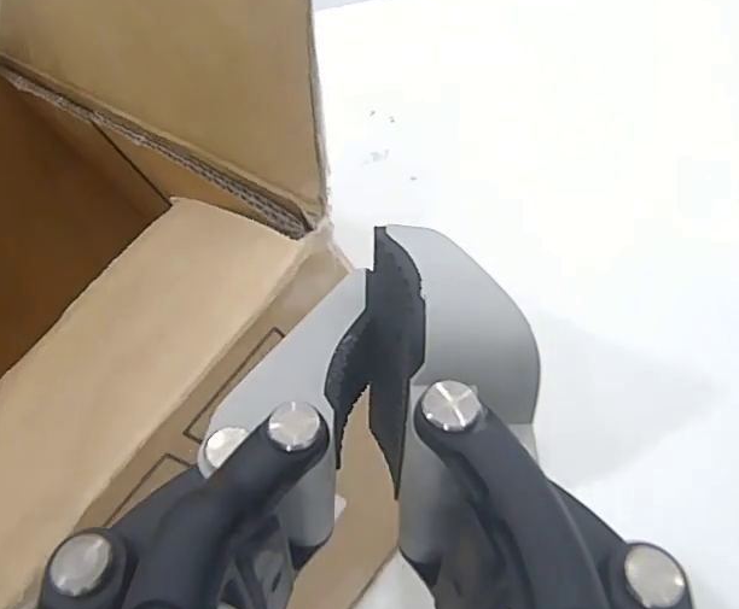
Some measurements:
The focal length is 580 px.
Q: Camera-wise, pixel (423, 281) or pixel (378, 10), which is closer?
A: pixel (423, 281)
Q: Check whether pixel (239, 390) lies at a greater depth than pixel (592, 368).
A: no
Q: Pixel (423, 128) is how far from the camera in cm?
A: 38.9 cm
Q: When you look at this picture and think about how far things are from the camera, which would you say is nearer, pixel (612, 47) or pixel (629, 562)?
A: pixel (629, 562)
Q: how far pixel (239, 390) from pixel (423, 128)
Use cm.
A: 32.6 cm
